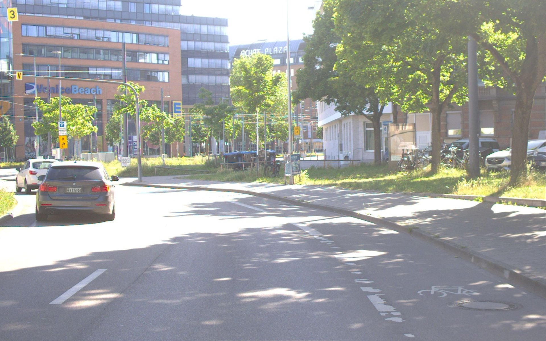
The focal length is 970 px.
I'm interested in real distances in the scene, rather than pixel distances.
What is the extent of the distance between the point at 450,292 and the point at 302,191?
23.5 m

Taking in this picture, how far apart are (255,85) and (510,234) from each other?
32.6 meters

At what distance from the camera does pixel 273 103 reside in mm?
48901

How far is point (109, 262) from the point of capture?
13.4 m

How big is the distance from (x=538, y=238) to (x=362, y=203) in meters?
11.4

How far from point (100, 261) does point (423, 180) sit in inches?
862

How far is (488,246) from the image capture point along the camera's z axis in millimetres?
14577

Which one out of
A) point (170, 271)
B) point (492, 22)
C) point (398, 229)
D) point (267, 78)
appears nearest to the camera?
point (170, 271)

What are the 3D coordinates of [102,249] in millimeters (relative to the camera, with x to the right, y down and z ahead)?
(-2641, 1282, 15276)

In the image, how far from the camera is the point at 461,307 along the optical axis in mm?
9767

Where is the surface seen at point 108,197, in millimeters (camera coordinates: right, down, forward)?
(-3641, 680, 21783)

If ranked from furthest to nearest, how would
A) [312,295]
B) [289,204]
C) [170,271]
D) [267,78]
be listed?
[267,78], [289,204], [170,271], [312,295]

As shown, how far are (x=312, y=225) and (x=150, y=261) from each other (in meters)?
7.40

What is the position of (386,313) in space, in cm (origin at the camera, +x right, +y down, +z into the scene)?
(108, 137, 916)

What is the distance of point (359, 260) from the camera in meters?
13.7

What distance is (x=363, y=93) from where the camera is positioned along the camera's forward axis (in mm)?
49936

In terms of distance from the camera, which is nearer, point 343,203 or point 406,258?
point 406,258

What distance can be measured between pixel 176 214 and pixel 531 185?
29.8 ft

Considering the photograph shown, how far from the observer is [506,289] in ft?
36.0

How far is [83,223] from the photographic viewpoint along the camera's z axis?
2106cm

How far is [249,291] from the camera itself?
35.0 ft

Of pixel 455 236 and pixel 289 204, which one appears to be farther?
pixel 289 204

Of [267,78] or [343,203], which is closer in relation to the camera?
[343,203]
